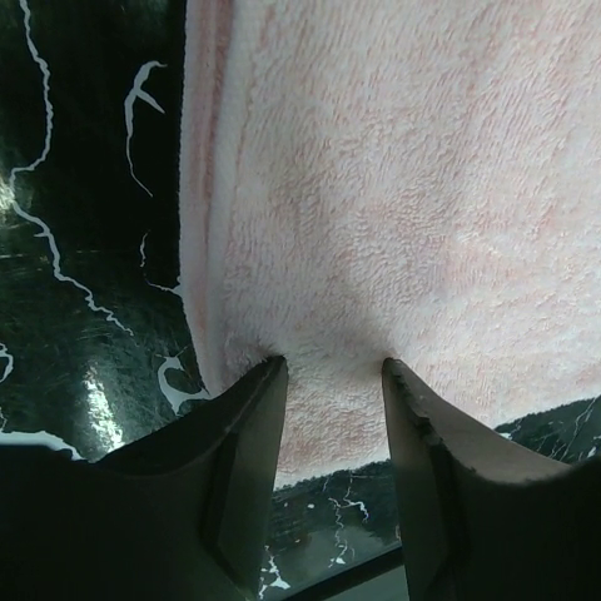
How big is the gap between the gripper tips and the pink towel near (478,193)? Tell me briefly.
2.6 inches, roughly.
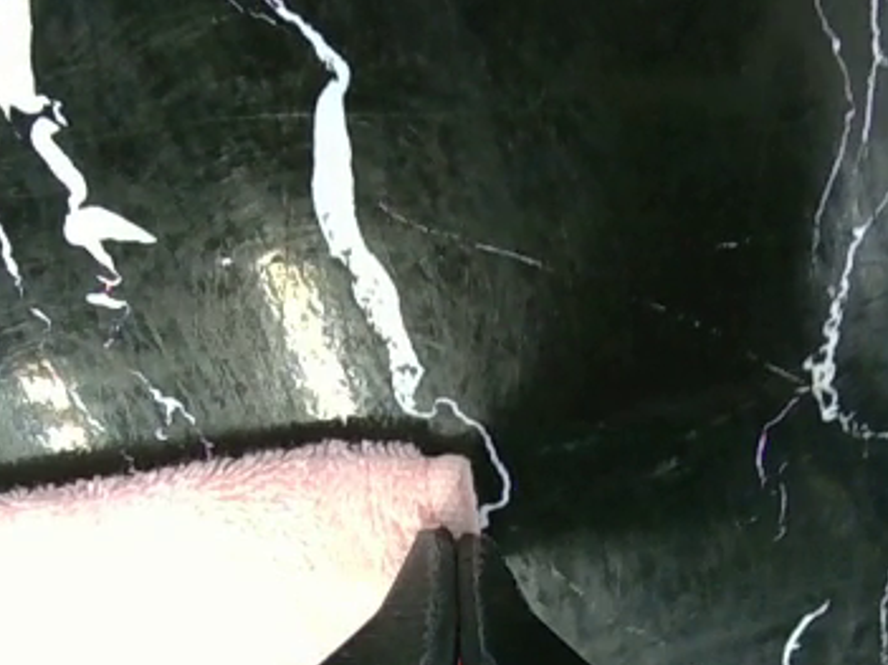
How big is the gap between the gripper tips and the pink towel near (150,597)? Tell me briefly.
2.1 inches, roughly.
